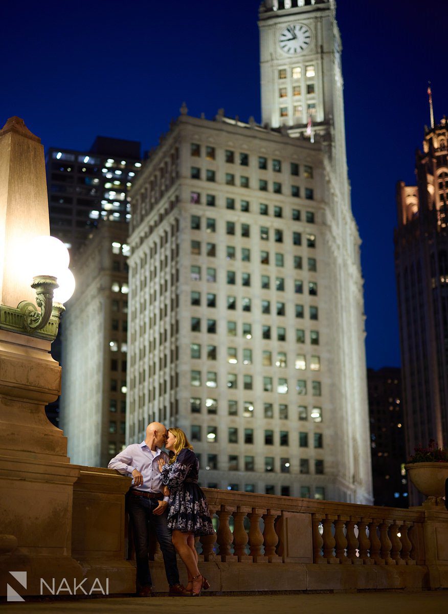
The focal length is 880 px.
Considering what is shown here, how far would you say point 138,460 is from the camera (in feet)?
42.4

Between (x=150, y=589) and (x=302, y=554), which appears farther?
(x=302, y=554)

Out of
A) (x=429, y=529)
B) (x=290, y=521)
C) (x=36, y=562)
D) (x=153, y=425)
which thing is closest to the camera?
(x=36, y=562)

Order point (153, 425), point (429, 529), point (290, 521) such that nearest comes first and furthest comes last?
point (153, 425)
point (290, 521)
point (429, 529)

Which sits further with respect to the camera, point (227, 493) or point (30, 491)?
point (227, 493)

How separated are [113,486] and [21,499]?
1954 mm

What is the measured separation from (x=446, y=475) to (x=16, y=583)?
1142 cm

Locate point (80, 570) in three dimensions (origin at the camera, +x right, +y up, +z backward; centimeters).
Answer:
(-179, -328, -1091)

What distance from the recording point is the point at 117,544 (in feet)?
39.5

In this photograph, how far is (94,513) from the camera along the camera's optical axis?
1184 centimetres

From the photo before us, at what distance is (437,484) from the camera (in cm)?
1909

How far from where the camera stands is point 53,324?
11695mm

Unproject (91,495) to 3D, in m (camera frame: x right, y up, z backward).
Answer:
(-1.80, -2.55, -11.86)

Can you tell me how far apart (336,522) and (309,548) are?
3.90ft

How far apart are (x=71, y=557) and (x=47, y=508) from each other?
83 centimetres

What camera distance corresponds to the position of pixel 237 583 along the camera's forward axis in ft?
46.1

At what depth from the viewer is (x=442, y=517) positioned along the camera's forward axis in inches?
750

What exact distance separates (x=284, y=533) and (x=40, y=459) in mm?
6125

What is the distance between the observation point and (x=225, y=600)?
38.6 feet

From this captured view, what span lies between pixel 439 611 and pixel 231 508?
204 inches

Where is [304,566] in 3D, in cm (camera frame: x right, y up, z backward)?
(141, -455, -1539)

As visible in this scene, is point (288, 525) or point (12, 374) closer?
point (12, 374)

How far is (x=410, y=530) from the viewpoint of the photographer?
62.6ft
